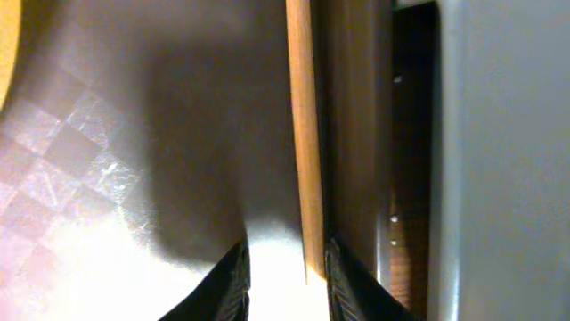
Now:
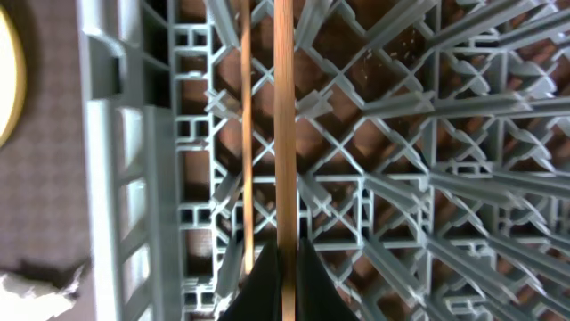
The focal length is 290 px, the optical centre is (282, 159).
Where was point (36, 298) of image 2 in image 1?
out of view
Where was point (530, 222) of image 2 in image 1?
out of view
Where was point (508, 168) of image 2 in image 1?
out of view
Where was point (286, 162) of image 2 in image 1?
moved
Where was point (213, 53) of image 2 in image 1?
out of view
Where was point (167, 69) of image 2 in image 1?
out of view
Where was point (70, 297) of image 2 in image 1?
out of view
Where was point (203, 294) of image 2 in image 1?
out of view
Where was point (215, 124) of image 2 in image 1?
out of view
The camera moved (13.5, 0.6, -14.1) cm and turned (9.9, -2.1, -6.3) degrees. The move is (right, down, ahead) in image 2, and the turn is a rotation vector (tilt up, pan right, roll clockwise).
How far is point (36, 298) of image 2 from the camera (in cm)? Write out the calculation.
In image 1: out of view, so can't triangulate
Estimated depth ≈ 21.9 cm
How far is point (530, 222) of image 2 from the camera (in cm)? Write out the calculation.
In image 1: out of view, so can't triangulate
Estimated depth ≈ 24.1 cm
